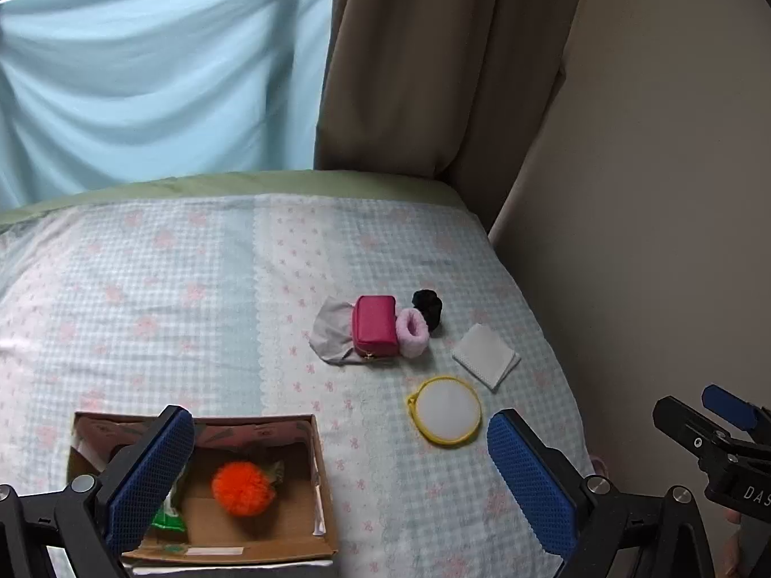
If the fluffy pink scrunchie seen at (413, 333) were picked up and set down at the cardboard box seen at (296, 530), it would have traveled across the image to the left.
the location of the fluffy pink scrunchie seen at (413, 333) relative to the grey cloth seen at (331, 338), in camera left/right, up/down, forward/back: 13.3cm right, 0.8cm up and 0.7cm back
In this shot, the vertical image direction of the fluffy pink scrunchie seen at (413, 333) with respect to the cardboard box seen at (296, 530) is up.
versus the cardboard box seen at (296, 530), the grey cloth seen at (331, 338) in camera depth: farther
